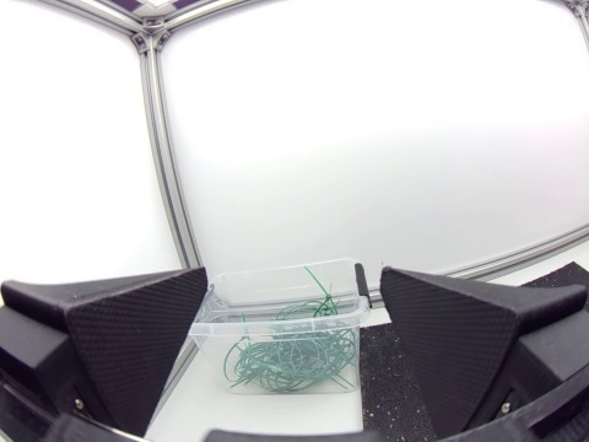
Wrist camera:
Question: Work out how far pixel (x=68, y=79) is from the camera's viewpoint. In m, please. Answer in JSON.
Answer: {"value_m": 0.311}

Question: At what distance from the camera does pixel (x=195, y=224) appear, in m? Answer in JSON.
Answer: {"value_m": 0.656}

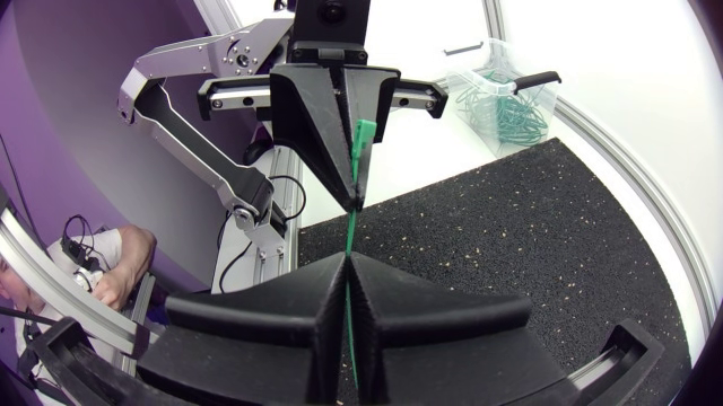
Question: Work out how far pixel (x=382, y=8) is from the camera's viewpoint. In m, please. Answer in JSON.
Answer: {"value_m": 0.559}

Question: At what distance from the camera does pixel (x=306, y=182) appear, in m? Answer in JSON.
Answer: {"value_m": 0.620}

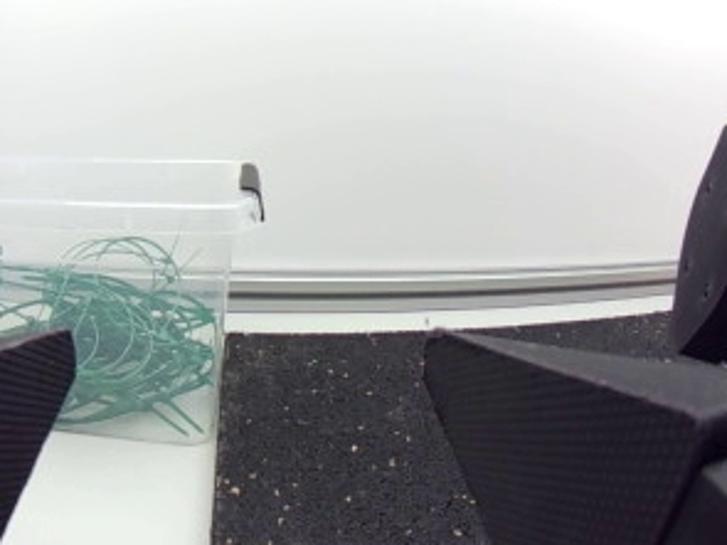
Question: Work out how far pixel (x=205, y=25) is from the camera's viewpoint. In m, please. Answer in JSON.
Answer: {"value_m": 0.536}

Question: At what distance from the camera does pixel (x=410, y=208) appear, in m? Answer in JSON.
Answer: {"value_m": 0.654}

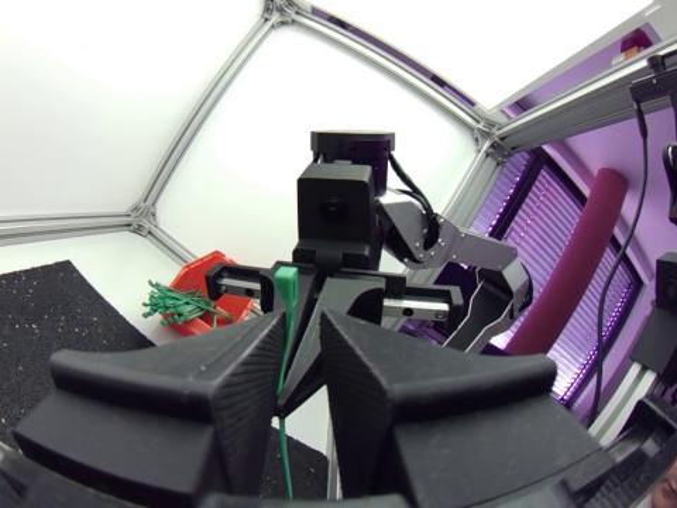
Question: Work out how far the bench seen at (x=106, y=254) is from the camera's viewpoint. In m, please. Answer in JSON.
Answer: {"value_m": 0.569}

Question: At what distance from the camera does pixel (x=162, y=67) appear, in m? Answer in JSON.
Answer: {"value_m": 0.530}

